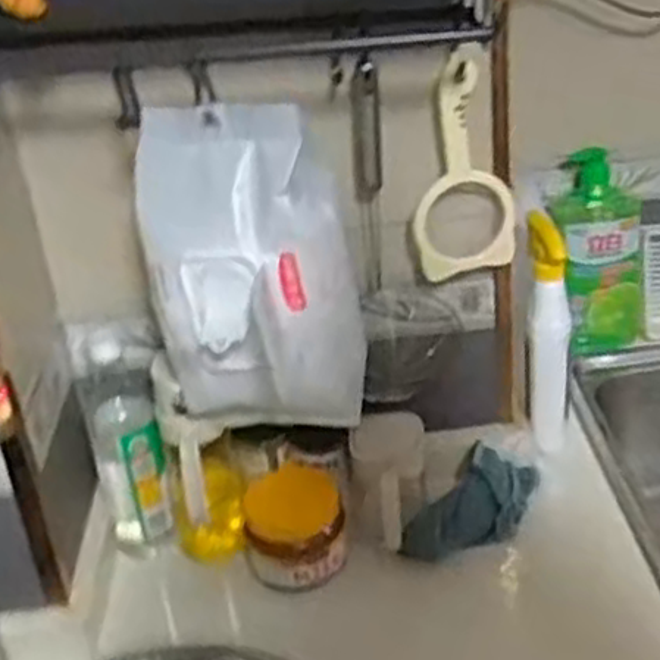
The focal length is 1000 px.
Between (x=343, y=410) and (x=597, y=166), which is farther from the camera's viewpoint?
(x=597, y=166)

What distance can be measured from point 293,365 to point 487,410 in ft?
1.054

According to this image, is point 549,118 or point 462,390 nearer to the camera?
point 462,390

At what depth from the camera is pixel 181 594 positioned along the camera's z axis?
40.82 inches

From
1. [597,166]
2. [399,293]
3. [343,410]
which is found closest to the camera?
[343,410]

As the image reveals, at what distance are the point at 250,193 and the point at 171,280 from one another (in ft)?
0.346

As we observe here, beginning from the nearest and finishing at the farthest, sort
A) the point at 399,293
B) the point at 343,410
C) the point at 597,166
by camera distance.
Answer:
1. the point at 343,410
2. the point at 399,293
3. the point at 597,166

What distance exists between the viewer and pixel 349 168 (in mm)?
886

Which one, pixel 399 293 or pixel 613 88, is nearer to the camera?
pixel 399 293

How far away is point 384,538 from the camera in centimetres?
97.5

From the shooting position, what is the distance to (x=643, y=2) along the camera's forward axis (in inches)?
40.91

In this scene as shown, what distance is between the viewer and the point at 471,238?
0.927 metres

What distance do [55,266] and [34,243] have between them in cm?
3.1

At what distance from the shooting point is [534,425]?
1.061 meters

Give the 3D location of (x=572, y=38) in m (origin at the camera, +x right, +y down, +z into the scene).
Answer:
(0.278, -0.335, 1.119)

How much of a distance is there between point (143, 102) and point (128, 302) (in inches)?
9.50

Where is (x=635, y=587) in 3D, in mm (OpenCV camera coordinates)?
(278, 234, 894)

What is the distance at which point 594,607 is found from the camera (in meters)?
0.882

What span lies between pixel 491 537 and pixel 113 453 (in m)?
0.373

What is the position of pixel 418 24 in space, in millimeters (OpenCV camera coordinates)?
(70, -240, 779)

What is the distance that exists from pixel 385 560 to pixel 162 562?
231 mm

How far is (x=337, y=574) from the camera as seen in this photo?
0.930 meters

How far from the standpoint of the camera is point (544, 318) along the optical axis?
3.374 feet
